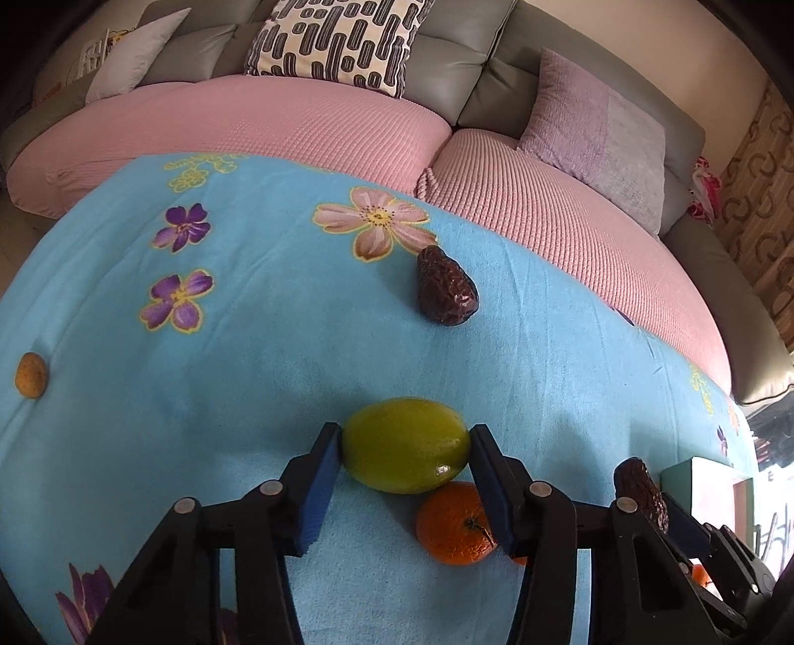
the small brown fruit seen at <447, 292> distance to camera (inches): 6.2
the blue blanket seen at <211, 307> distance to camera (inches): 5.2
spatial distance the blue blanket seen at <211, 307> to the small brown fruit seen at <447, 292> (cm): 12.4
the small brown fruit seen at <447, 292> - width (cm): 3.1
